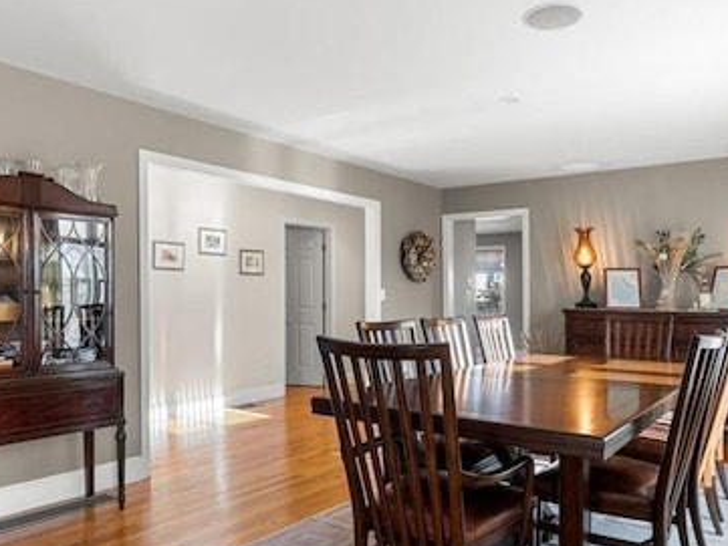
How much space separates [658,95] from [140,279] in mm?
3245

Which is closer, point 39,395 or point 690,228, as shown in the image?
point 39,395

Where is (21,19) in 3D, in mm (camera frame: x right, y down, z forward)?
(-1453, -1080, 2826)

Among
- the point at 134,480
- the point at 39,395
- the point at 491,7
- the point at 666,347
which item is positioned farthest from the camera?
the point at 666,347

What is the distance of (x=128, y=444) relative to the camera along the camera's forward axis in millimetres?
3759

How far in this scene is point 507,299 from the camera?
10.9m

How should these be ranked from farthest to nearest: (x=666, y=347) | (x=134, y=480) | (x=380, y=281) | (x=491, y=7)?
1. (x=380, y=281)
2. (x=666, y=347)
3. (x=134, y=480)
4. (x=491, y=7)

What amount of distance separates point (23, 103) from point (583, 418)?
3.16 meters

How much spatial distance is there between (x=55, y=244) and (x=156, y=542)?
154 cm

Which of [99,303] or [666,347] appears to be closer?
[99,303]

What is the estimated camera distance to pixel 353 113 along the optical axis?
413 cm

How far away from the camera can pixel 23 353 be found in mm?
3114

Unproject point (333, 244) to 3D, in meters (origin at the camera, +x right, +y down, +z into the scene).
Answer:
(-0.33, -0.32, 7.45)

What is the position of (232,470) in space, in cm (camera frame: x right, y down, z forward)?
(-82, 125, 402)

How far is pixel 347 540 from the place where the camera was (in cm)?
283

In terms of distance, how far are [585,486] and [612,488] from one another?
0.62ft

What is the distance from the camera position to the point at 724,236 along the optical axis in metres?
5.13

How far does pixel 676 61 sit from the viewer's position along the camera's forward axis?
3127 mm

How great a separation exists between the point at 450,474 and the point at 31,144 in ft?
9.49

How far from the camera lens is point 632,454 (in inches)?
100

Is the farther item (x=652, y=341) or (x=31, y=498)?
(x=652, y=341)

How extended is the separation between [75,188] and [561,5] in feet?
8.45

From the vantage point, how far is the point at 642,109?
12.9 ft
